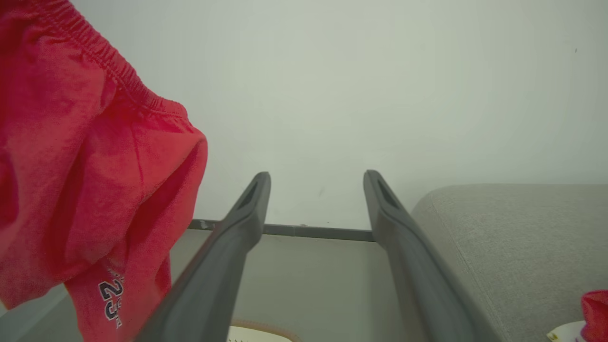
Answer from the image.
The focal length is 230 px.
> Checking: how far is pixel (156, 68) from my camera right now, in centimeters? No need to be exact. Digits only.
70
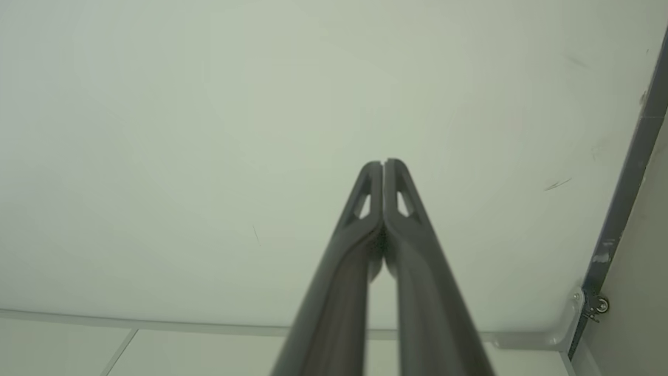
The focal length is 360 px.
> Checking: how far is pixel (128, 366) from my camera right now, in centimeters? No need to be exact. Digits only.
105
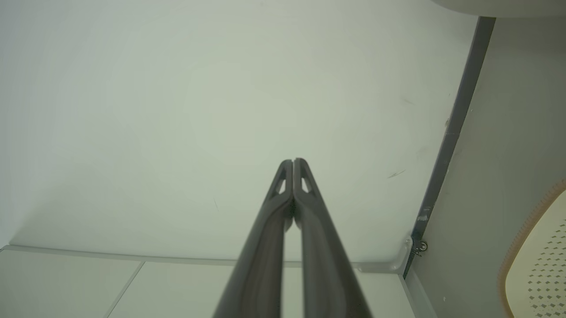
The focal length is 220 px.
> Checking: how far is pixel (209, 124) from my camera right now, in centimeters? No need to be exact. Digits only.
74
